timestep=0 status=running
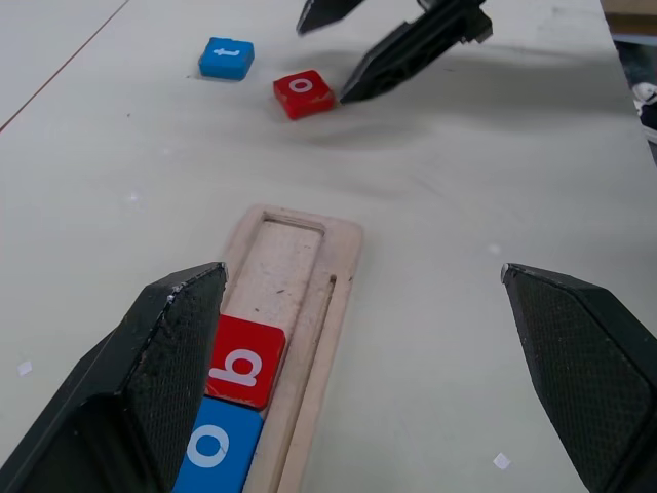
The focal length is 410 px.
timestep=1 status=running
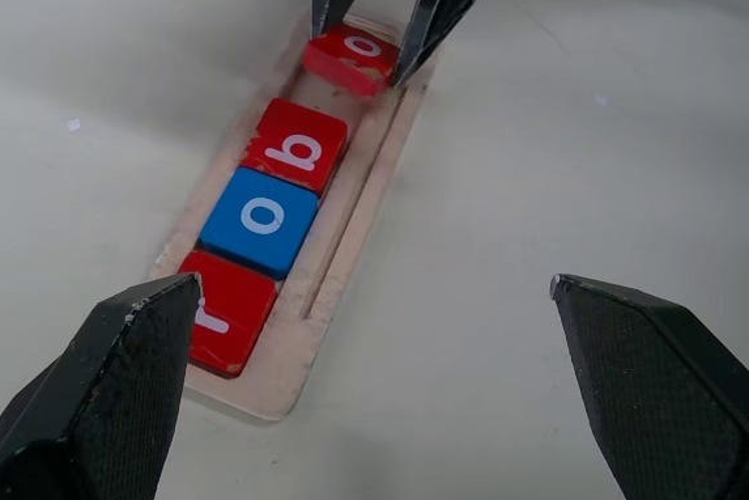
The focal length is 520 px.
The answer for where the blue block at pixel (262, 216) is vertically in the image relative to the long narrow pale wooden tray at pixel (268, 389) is up.
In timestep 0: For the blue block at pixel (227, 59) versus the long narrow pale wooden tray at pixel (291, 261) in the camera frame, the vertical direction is up.
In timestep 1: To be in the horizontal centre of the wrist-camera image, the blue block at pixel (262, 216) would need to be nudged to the right.
